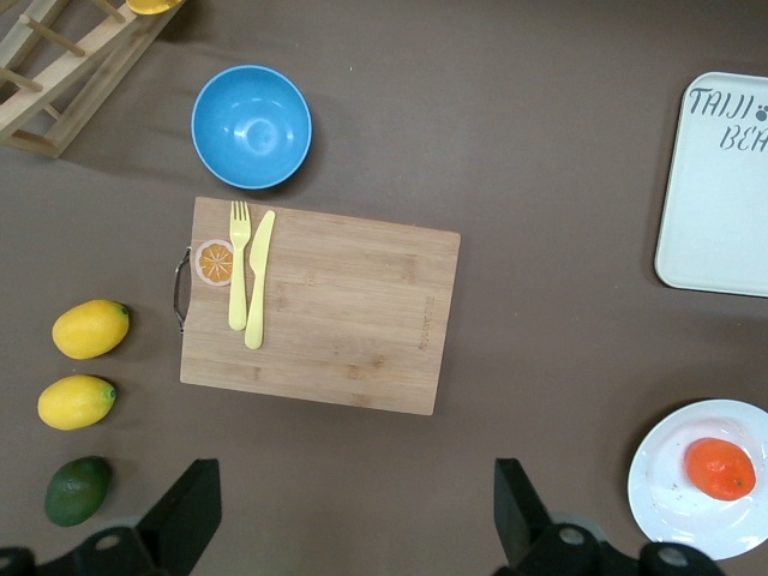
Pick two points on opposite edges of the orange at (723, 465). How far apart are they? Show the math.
True size ≈ 7.6 cm
Edge pixels: (699, 489), (741, 448)
Apparent size = √((741 − 699)² + (489 − 448)²) = 59 px
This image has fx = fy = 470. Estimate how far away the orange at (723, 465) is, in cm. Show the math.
Distance = focal length × true size / apparent size = 470 × 7.6 / 59 = 60.5 cm
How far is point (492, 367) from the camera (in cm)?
61.1
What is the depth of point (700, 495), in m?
0.630
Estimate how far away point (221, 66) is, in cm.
56.1
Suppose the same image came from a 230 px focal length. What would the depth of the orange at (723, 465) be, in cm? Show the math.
Distance = focal length × true size / apparent size = 230 × 7.6 / 59 = 29.6 cm
